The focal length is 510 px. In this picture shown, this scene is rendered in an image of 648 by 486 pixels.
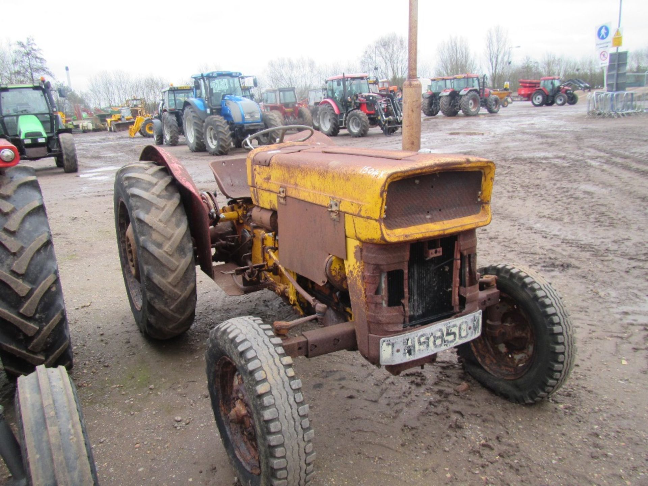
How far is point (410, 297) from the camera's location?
96.7 inches

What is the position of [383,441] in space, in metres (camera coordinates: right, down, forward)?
(0.31, 1.03, 2.65)

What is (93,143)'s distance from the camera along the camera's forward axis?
23.2 m

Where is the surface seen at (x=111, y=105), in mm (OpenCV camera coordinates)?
(-21109, -13610, 50750)

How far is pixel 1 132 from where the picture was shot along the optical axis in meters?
12.0

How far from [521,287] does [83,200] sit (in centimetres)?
869

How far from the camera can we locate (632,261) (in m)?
4.98

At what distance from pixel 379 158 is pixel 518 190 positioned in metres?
6.33

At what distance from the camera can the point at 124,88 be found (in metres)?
59.1

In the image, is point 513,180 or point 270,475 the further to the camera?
point 513,180

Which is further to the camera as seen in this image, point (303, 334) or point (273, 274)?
point (273, 274)

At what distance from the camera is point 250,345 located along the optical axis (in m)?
2.20

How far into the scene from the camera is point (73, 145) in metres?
13.2

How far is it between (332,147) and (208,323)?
184 centimetres

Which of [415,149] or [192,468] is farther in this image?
[415,149]

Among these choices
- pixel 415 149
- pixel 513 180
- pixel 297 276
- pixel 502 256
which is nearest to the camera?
pixel 297 276

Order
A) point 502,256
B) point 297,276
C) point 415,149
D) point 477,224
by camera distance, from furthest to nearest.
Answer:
point 415,149 > point 502,256 > point 297,276 > point 477,224

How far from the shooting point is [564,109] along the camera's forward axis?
27094 mm

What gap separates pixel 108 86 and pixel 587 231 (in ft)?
206

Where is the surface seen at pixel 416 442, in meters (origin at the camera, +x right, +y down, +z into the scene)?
(0.48, 1.03, 2.63)

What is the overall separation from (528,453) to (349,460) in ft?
2.89

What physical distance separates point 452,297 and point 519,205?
17.6 ft

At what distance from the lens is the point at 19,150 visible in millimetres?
12562
